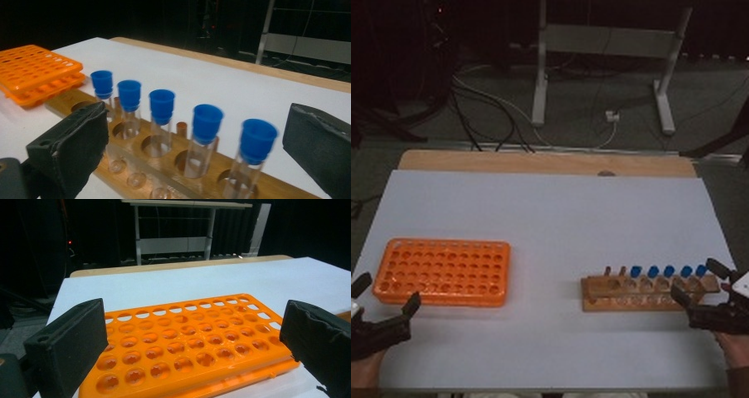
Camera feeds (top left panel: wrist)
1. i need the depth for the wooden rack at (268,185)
104 mm
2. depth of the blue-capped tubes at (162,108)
111 mm
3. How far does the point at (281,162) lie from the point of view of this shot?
215 mm
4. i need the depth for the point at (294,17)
1583 mm
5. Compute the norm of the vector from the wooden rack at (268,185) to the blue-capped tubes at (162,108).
76 mm
